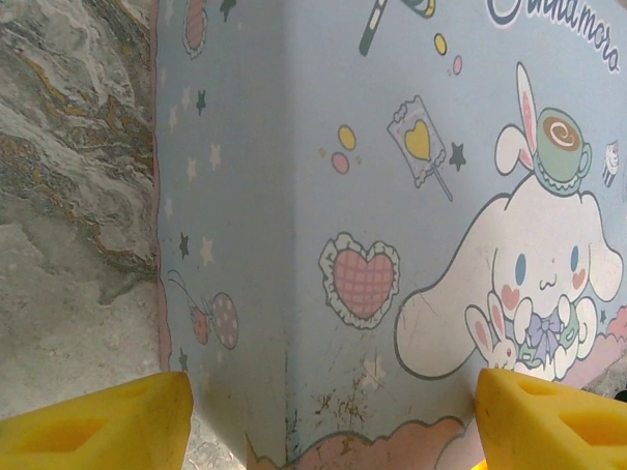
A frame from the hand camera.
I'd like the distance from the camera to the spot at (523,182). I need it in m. 0.104 metres, roughly.
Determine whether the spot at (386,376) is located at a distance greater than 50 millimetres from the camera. Yes
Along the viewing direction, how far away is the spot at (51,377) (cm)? The spot at (51,377) sits about 10.6 centimetres away.
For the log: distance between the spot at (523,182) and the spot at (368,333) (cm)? Looks like 6.2 centimetres.
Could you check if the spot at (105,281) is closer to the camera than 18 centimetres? Yes
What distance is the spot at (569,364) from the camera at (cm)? Depth: 12.6 centimetres.
